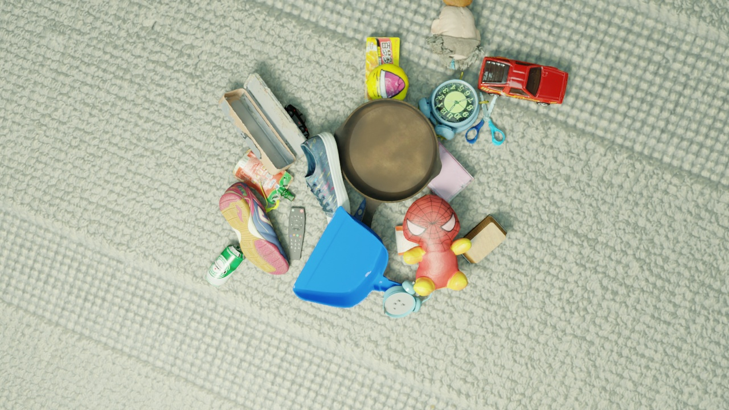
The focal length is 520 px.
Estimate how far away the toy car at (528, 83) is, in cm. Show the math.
Endpoints: (480, 72), (566, 88)
Physical size: about 19.2 cm
Size in the image = sqrt((566 - 480)^2 + (88 - 72)^2) = 87 px
Depth = focal length * physical size / size in the image = 520 * 19.2 / 87 = 114.8 cm
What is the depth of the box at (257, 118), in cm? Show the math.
Endpoints: (233, 90), (289, 167)
Physical size: about 21.7 cm
Size in the image = sqrt((289 - 233)^2 + (167 - 90)^2) = 95 px
Depth = focal length * physical size / size in the image = 520 * 21.7 / 95 = 118.8 cm
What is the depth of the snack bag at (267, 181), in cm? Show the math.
Endpoints: (246, 152), (292, 200)
Physical size: about 15.7 cm
Size in the image = sqrt((292 - 246)^2 + (200 - 152)^2) = 66 px
Depth = focal length * physical size / size in the image = 520 * 15.7 / 66 = 123.7 cm
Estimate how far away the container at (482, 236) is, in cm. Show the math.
Endpoints: (464, 256), (500, 224)
Physical size: about 10.9 cm
Size in the image = sqrt((500 - 464)^2 + (256 - 224)^2) = 48 px
Depth = focal length * physical size / size in the image = 520 * 10.9 / 48 = 118.1 cm
